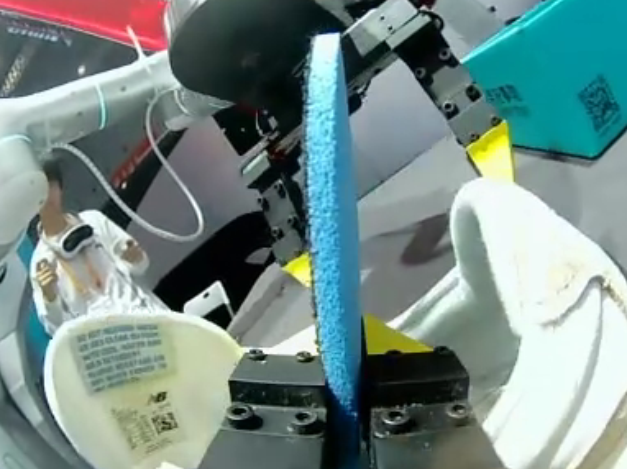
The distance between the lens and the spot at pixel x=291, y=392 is 3.0 inches.
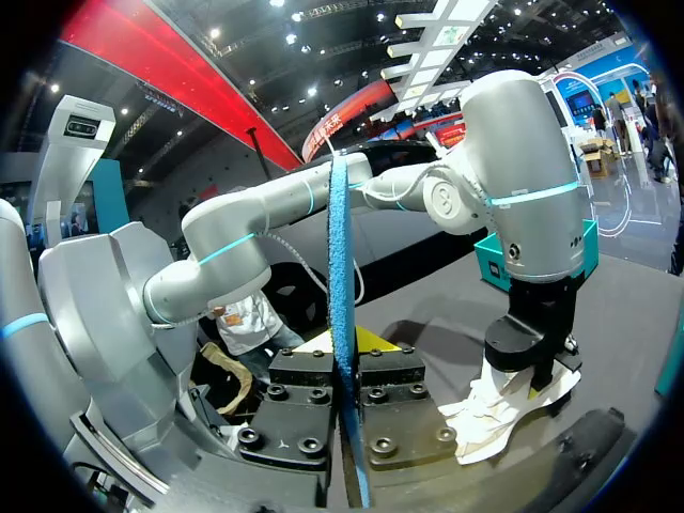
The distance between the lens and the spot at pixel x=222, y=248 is 13.5 inches.
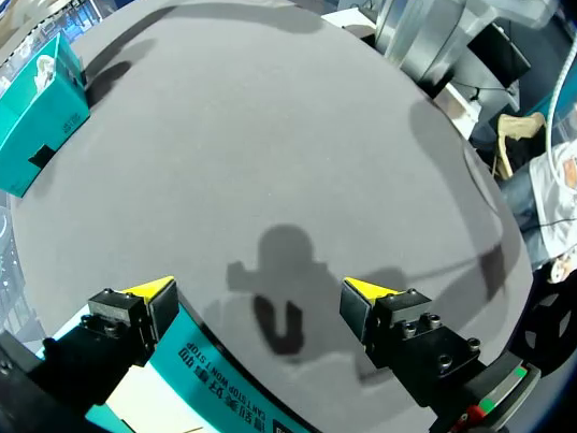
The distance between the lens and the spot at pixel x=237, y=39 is 14.8 inches.
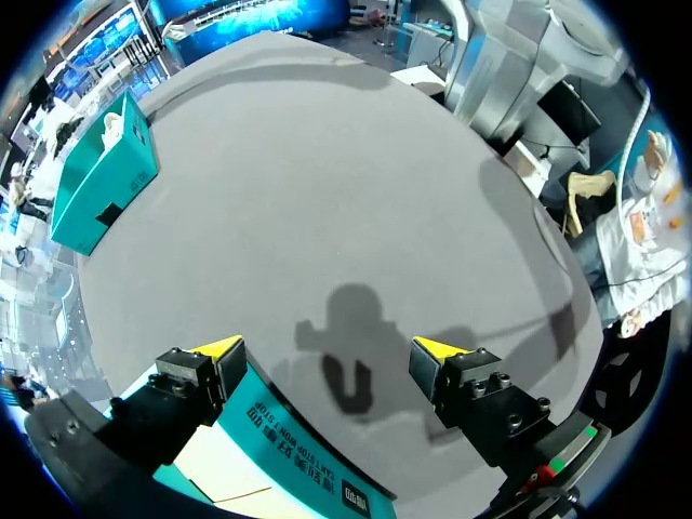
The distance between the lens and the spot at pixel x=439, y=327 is 11.3 inches.
